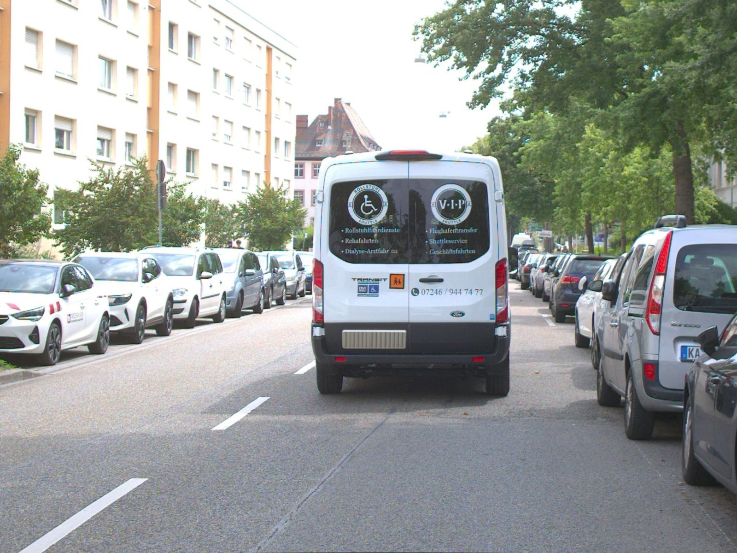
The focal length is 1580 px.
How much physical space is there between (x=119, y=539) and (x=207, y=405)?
7.35m

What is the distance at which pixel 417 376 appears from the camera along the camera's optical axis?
16.1 metres

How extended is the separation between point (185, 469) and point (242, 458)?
20.5 inches

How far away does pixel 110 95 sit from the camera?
202 feet

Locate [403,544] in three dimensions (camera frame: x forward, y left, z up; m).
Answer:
(7.97, -0.18, -1.34)

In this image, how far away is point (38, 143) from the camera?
5388 centimetres

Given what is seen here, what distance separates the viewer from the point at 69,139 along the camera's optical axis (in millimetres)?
56990

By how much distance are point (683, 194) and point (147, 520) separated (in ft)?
178

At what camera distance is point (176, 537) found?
8.11 meters

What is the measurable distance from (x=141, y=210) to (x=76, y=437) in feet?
139

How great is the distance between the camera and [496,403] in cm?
1551

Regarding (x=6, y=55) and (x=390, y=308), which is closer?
(x=390, y=308)

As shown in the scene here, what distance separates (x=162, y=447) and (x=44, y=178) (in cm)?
3719

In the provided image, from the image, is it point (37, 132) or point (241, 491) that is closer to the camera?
point (241, 491)

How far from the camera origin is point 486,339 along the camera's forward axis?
1490 centimetres

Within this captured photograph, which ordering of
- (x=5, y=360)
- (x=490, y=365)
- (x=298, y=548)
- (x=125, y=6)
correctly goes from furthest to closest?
(x=125, y=6) > (x=5, y=360) > (x=490, y=365) > (x=298, y=548)

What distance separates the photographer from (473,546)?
795 cm

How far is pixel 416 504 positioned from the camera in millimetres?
9222

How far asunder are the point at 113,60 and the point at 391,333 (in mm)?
48792

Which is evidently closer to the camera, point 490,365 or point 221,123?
point 490,365

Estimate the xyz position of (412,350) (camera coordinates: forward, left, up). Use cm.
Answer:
(1499, -42, -69)

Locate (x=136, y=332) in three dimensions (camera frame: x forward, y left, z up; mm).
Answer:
(26740, 3931, -931)

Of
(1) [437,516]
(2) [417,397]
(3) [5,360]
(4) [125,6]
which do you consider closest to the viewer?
(1) [437,516]
